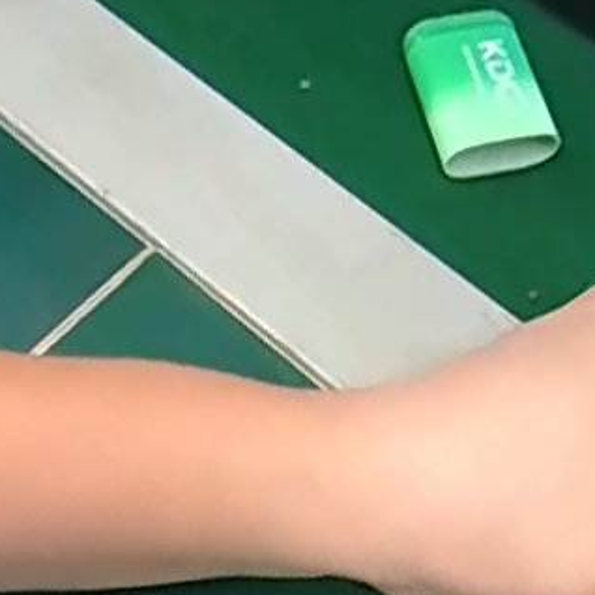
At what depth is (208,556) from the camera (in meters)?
0.221

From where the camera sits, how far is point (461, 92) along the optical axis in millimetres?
340

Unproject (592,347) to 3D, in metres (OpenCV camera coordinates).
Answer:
(0.056, 0.010, 0.219)

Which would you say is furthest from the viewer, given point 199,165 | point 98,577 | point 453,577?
point 199,165

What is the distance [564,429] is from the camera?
0.208 metres

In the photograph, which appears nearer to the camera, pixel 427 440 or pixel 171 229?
pixel 427 440

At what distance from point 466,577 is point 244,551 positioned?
43 millimetres

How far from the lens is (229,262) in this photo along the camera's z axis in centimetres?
33.8

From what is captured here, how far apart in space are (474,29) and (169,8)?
0.360 m

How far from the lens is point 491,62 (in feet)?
1.121

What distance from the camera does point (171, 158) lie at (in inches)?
13.12

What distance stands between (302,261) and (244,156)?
35 mm

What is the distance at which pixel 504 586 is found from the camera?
208 millimetres

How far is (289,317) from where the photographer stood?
1.113ft

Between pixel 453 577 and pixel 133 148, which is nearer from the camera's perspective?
pixel 453 577

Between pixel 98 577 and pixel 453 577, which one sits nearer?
pixel 453 577

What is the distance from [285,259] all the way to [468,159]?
0.060 m

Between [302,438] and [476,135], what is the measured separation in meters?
0.142

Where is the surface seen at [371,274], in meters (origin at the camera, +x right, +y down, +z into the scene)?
(0.021, -0.006, 0.330)

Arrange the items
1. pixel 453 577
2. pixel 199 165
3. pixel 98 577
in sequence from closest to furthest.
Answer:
1. pixel 453 577
2. pixel 98 577
3. pixel 199 165

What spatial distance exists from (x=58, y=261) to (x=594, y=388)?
178 mm

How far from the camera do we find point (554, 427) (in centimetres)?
20.8

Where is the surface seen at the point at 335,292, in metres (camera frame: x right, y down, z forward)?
(0.011, -0.001, 0.335)
